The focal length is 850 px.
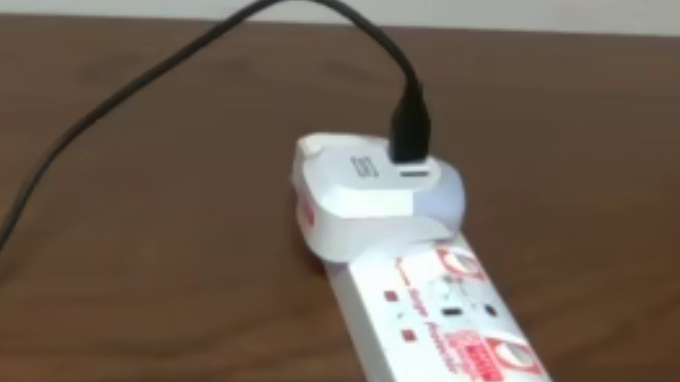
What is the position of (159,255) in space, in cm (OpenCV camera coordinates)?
(-8.3, 2.9, 38.1)

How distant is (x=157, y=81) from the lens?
521mm

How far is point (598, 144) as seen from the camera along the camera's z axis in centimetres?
53.7

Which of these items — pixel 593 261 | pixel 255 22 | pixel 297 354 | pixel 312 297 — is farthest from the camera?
pixel 255 22

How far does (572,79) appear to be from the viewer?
0.618 m

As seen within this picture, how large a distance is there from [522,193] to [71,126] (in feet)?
0.832

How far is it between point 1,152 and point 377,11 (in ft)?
1.053

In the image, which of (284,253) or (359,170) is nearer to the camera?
(359,170)

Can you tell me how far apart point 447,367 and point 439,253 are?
0.066m

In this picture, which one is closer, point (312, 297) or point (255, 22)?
point (312, 297)

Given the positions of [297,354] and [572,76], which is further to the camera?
[572,76]

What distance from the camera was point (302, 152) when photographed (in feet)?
1.391

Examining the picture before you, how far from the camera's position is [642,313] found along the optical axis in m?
0.405

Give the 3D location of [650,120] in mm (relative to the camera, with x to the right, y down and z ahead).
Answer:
(203, -48, 577)

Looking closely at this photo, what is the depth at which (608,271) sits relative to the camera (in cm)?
42.8

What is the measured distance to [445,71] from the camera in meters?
0.599

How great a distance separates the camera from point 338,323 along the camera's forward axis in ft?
1.199

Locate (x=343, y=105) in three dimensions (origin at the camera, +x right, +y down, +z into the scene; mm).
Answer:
(1, -55, 530)

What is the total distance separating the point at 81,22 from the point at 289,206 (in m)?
0.249

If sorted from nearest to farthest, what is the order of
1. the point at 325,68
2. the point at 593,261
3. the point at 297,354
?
the point at 297,354, the point at 593,261, the point at 325,68

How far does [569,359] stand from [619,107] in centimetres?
27.0

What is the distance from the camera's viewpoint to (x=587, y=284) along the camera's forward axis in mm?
418

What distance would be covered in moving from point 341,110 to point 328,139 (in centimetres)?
10.4
